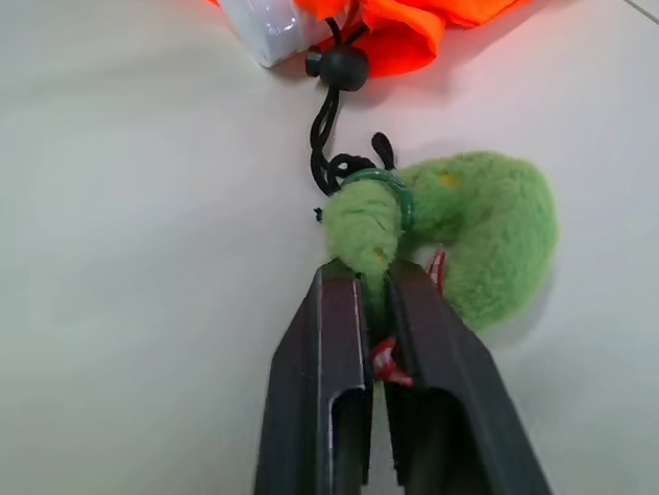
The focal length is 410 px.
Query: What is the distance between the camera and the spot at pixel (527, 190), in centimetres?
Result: Around 9.3 cm.
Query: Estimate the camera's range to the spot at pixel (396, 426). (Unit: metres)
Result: About 0.066 m from the camera.
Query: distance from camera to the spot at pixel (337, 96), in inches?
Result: About 5.5 in from the camera.
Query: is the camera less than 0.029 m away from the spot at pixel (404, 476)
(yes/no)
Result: No.
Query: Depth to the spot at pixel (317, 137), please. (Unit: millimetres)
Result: 131 mm or so.
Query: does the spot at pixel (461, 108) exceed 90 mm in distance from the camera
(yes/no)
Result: Yes.
